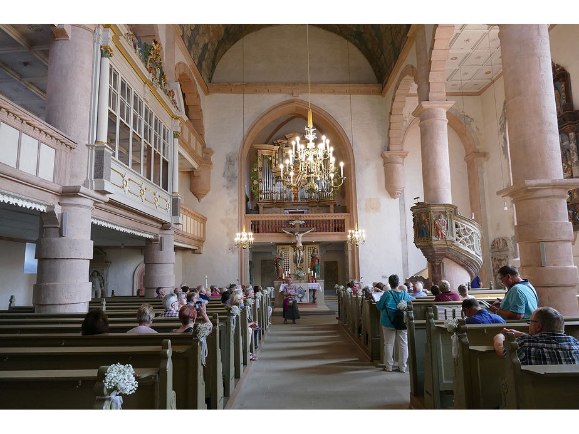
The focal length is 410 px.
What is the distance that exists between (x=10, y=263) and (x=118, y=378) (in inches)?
415

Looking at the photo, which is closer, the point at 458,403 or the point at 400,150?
the point at 458,403

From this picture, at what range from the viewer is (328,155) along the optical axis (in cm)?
977

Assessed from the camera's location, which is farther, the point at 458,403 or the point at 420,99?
the point at 420,99

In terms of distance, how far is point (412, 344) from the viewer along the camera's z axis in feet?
14.7

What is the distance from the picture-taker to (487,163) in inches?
694

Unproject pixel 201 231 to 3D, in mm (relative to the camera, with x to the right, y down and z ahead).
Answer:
(-3441, 563, 16031)

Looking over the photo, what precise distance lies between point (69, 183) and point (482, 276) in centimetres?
1580

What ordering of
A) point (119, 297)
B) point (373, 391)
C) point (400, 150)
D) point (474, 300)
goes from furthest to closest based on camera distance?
point (400, 150), point (119, 297), point (373, 391), point (474, 300)

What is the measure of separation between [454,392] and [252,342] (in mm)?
4295

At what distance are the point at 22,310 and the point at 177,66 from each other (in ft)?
29.0

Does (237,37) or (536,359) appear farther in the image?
(237,37)

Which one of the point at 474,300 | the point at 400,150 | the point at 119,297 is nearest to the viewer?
the point at 474,300

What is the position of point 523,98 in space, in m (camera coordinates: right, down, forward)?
(3.33, -1.68, 5.83)

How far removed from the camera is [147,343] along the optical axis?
3502mm

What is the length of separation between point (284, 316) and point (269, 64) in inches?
443

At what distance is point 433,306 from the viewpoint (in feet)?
18.2

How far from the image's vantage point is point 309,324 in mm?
11062

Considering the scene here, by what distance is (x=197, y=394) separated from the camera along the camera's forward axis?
10.3 feet

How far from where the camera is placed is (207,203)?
16734mm

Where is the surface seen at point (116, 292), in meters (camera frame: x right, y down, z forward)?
(-6.29, 2.73, 14.90)

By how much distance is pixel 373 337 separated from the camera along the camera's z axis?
6.59m

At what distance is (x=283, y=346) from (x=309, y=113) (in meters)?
5.19
